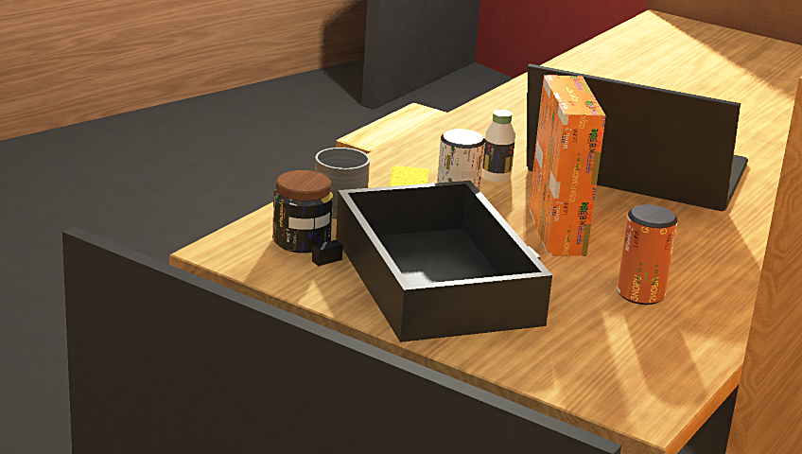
Along the viewing direction, how far away is the box at (566, 165)?
Answer:
1.97m
Checking: how far is the block at (327, 253) from my camera right now?
Answer:
1.96m
What's the camera depth reading for the can at (647, 254)?
Answer:
1.88m
The surface at (574, 62) further away than the surface at (692, 190)? (Y/N)
Answer:
Y
Which one's nearer, the surface at (577, 102) or the surface at (517, 107)?
Answer:
The surface at (577, 102)
Is the bottle at (498, 148) or is the surface at (292, 452) the farther one from the camera?
Answer:
The bottle at (498, 148)
Next: the surface at (553, 80) or the surface at (653, 60), which is closer to the camera?
Answer:
The surface at (553, 80)
